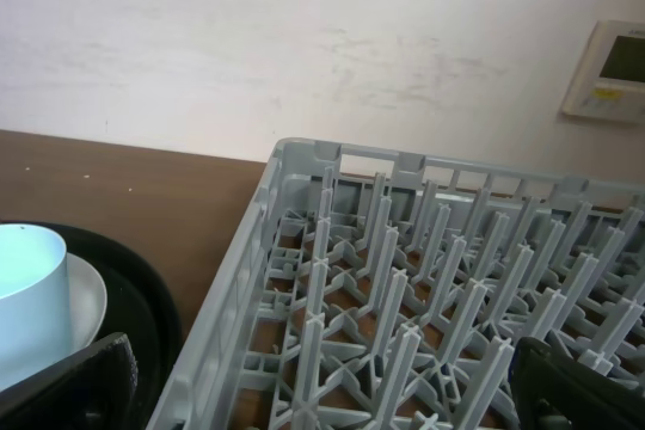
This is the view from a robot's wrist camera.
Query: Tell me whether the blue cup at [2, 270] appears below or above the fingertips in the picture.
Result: Above
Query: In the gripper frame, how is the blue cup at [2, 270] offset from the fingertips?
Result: Left: 20.9 centimeters, down: 6.9 centimeters and forward: 14.3 centimeters
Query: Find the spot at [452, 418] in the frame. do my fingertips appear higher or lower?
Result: Higher
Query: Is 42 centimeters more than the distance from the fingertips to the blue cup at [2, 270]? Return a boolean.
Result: True
